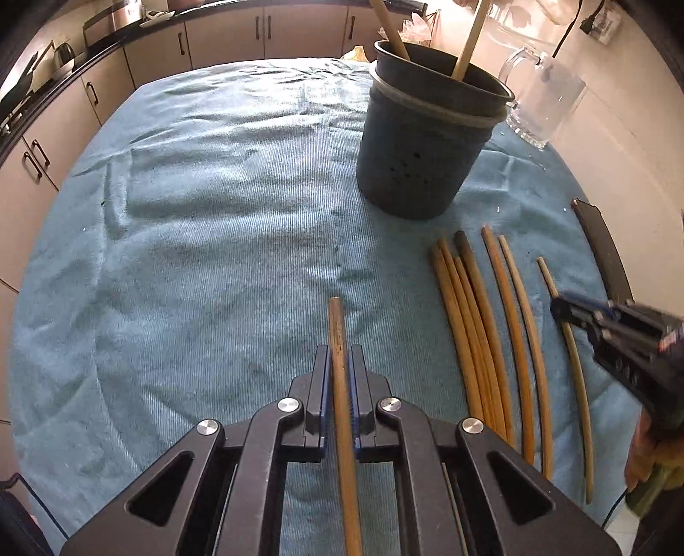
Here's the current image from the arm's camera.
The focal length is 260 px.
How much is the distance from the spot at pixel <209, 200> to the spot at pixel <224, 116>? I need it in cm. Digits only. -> 11.9
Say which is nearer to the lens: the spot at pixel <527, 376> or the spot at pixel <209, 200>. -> spot at pixel <527, 376>
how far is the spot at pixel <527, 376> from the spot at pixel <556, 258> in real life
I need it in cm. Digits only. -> 13.0
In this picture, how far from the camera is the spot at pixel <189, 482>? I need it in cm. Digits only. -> 4.4
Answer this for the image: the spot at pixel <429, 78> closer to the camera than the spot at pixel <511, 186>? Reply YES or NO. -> YES
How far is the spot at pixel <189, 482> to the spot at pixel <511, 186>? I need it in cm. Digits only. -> 31.1
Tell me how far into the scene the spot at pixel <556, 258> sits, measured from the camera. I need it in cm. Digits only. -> 18.8
